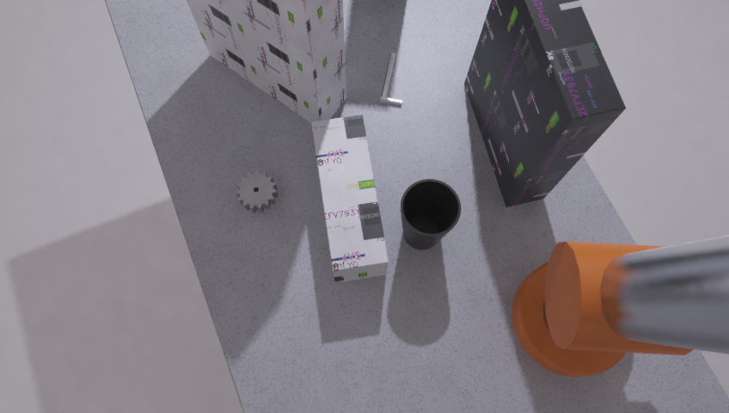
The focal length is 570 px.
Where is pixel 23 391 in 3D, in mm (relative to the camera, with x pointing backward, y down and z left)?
(-1431, 467, 859)

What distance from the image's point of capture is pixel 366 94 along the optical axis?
0.827 metres

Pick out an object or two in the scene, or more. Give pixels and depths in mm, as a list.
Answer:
- box (539, 93): 589 mm
- cup (428, 212): 751 mm
- gear (257, 192): 755 mm

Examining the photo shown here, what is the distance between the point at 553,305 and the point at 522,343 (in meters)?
0.118

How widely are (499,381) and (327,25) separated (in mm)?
469

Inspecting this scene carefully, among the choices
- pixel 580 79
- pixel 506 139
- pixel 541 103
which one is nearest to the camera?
pixel 580 79

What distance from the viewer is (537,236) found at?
2.491ft

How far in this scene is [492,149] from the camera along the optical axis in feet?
2.541

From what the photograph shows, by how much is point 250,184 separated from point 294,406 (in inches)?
11.34

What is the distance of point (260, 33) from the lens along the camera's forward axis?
0.670 m

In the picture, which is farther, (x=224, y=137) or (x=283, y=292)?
(x=224, y=137)

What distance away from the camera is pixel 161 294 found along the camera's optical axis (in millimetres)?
1514

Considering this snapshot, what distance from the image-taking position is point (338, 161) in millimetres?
715

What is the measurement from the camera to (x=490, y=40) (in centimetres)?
69.2

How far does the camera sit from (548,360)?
2.208 ft

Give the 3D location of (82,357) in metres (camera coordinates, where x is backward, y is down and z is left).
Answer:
(-1.460, 0.388, 0.726)

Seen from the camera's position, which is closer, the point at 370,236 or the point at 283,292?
the point at 370,236

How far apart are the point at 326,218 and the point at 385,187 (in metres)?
0.124
